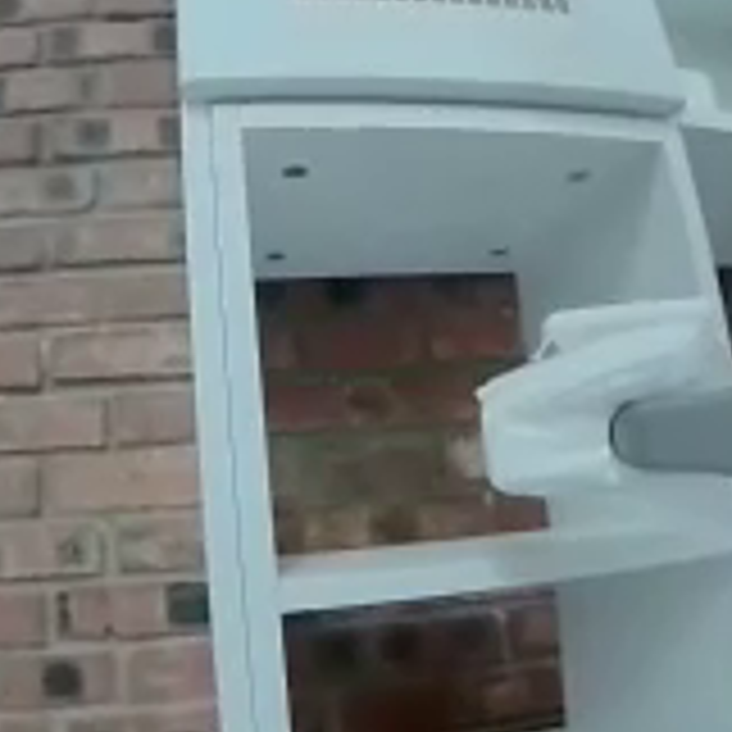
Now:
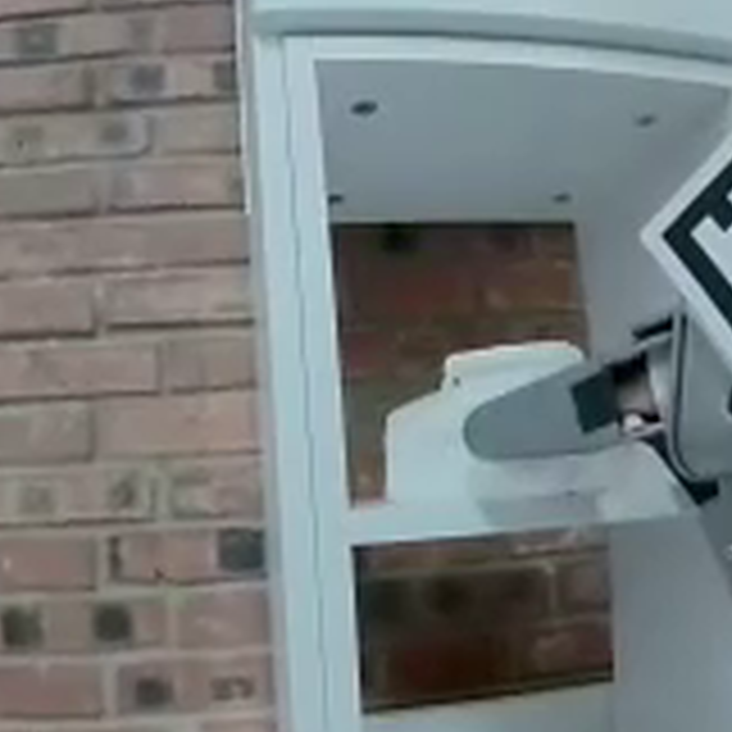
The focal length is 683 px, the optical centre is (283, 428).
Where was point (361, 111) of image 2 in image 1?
[291, 175]
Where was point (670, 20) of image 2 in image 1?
[599, 78]
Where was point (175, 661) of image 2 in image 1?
[125, 716]
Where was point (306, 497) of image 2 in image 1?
[235, 558]
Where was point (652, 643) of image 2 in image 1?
[602, 687]
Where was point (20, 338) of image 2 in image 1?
out of view
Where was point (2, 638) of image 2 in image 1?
out of view
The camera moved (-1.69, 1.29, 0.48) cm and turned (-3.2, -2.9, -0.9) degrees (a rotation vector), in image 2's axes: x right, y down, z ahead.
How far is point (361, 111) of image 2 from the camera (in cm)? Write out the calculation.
Match in image 1: (291, 175)
Lens distortion: too large to triangulate
Depth ~ 37.7 cm
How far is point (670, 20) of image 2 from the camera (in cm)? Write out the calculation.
Match in image 1: (599, 78)
Lens distortion: too large to triangulate
Depth ~ 32.7 cm
